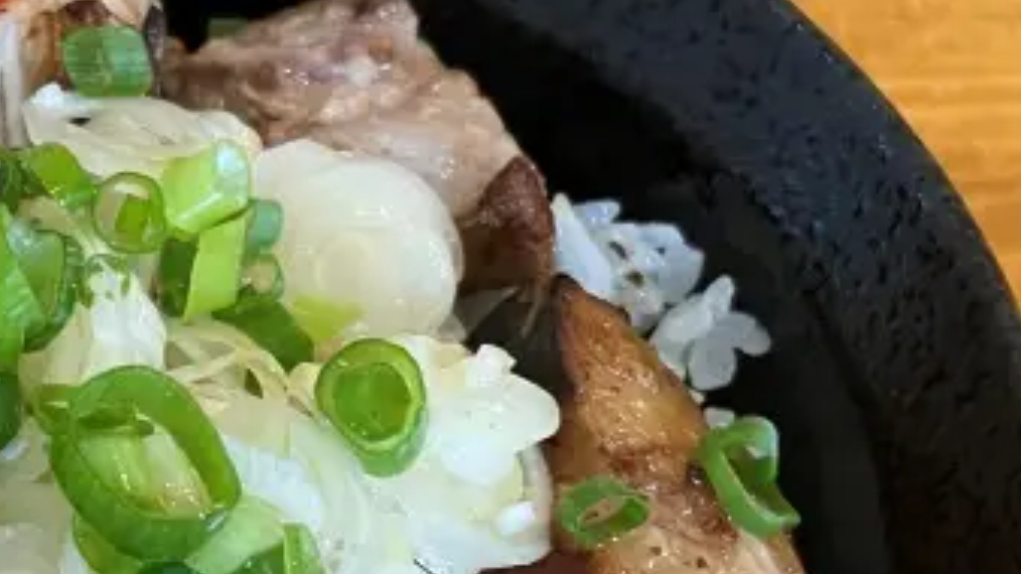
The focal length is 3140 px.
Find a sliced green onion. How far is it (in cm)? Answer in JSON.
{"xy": [143, 463], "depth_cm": 22.4}
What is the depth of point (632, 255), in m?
0.265
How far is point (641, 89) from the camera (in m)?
0.264
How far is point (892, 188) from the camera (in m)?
0.247
